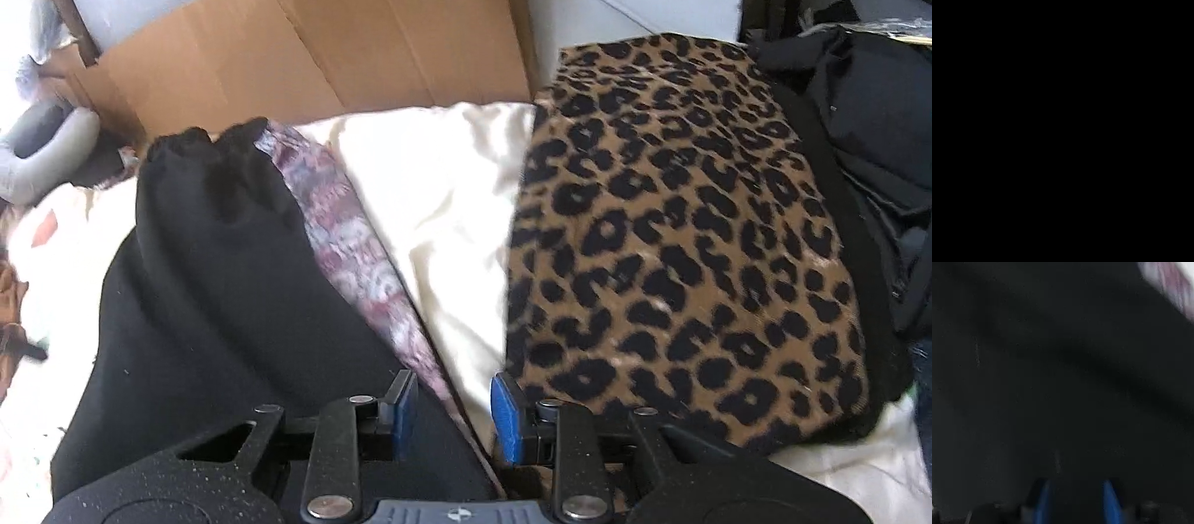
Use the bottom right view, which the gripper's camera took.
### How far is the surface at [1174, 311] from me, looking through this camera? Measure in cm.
Roughly 29.9 cm from the viewpoint.

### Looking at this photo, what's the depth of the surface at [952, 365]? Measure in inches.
Depth: 8.9 in.

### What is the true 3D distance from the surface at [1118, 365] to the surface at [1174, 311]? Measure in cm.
Around 8.0 cm, point to point.

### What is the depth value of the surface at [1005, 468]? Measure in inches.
8.7 in, roughly.

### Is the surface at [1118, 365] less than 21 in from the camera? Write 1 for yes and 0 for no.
1

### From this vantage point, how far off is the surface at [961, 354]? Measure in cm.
It's roughly 23.0 cm from the lens.

